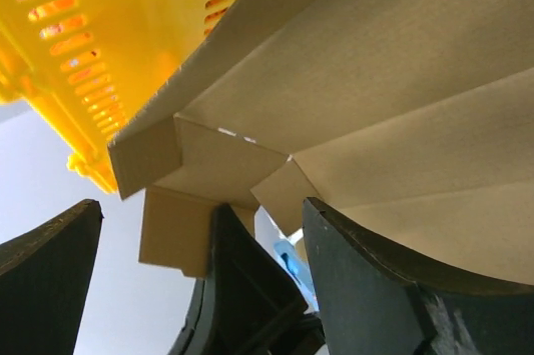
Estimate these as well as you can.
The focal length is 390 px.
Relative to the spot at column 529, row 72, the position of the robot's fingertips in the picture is lower.
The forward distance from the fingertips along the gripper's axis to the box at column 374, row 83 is 66 mm.
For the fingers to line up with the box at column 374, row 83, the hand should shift 82 mm right.
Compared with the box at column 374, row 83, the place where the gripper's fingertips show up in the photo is lower.
